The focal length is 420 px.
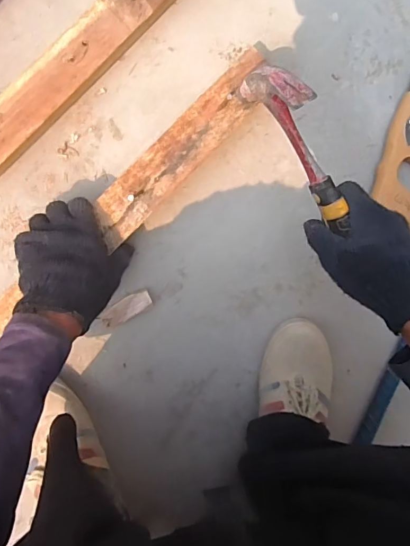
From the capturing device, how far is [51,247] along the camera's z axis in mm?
407

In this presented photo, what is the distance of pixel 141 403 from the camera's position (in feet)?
1.793

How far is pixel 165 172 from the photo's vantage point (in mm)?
463

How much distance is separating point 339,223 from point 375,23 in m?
0.337

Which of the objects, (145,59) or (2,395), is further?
(145,59)

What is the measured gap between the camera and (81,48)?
437 millimetres

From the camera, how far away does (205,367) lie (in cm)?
56.3

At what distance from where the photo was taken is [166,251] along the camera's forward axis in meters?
0.531

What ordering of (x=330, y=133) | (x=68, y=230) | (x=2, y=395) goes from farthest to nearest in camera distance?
(x=330, y=133) → (x=68, y=230) → (x=2, y=395)

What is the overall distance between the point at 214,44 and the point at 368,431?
542 millimetres

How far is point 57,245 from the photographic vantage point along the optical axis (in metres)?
0.409

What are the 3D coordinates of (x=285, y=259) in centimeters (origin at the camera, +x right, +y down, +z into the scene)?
(10.5, -2.0, 56.5)

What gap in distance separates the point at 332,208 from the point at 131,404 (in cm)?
33.7

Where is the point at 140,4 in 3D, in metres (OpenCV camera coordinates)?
(-0.074, -0.306, 0.446)

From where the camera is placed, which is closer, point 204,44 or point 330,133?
point 204,44

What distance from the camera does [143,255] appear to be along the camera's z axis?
0.526m

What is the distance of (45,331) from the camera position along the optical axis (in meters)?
0.357

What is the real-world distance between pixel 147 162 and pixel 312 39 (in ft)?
0.932

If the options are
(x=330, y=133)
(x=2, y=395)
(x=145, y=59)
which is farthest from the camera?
(x=330, y=133)

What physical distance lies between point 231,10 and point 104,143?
236 mm

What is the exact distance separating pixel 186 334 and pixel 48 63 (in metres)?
0.361

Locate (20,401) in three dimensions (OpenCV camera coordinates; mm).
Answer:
(-141, 96, 328)

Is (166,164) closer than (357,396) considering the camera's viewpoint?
Yes
